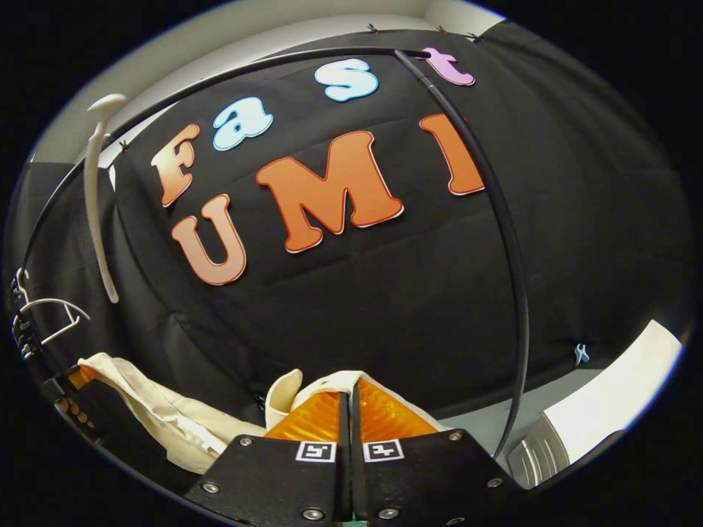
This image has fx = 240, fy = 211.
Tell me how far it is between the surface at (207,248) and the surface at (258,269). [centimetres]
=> 24.4 centimetres
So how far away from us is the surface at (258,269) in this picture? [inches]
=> 30.1 inches
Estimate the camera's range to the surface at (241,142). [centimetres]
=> 67.7 centimetres
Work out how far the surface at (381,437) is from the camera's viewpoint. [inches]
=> 2.8 inches
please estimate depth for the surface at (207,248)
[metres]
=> 0.769 metres
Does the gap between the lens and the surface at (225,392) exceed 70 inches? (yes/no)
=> no
